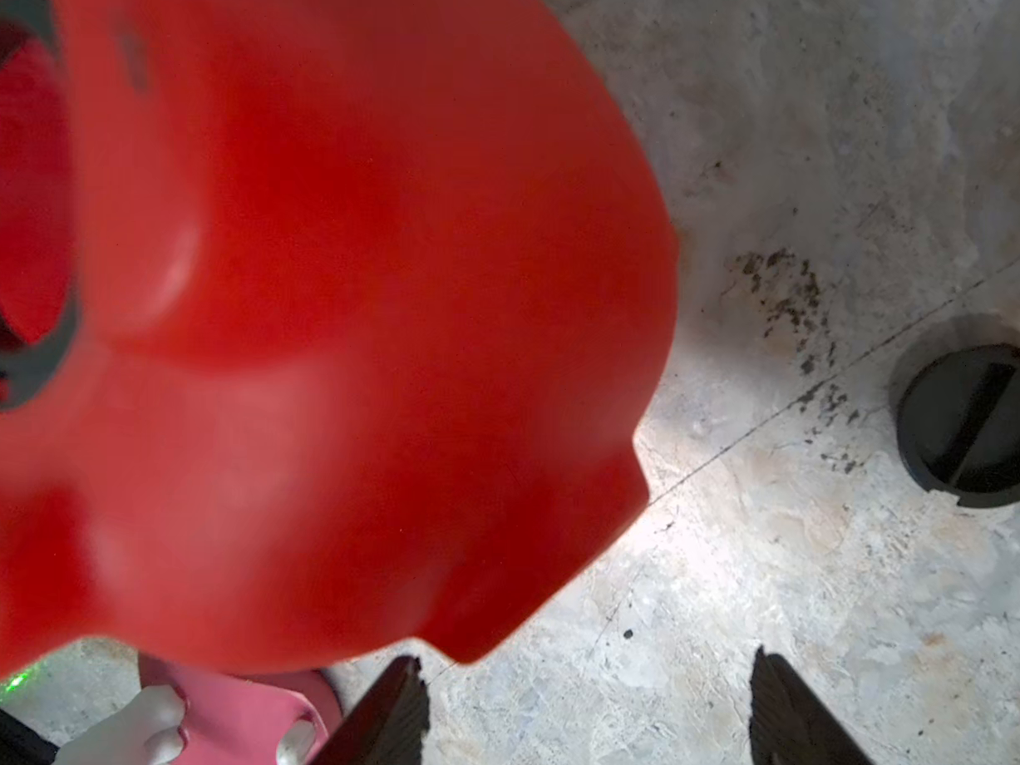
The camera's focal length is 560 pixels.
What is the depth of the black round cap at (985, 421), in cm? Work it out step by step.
Real size ≈ 3.5 cm
Opposite edges: (972, 345), (1001, 506)
Size in the image = √((1001 − 972)² + (506 − 345)²) = 164 px
Distance from the camera = focal length × real size / size in the image = 560 × 3.5 / 164 = 12.0 cm
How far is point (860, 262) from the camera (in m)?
0.128
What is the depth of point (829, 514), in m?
0.143
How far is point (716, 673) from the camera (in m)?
0.160
